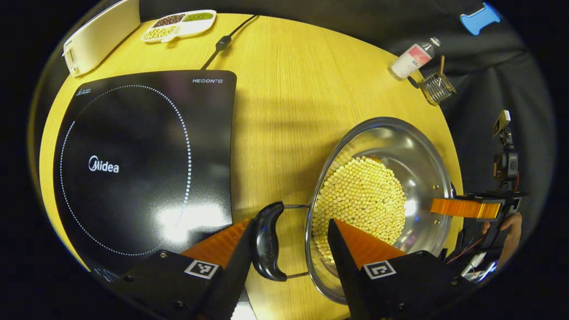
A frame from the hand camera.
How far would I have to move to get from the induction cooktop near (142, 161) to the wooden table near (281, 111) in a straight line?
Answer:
Roughly 172 millimetres in a straight line.
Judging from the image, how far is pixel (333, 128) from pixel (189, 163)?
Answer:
About 186 millimetres, straight-line.
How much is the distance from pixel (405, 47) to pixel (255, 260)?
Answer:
697 millimetres
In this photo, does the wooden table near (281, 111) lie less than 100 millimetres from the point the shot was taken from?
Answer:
no
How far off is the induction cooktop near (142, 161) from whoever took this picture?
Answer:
Around 116 millimetres.
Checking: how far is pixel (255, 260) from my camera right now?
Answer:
Pixel (255, 260) sits about 109 millimetres away.
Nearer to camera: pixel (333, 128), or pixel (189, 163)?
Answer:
Going with pixel (189, 163).
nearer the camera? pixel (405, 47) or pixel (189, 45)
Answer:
Pixel (189, 45).
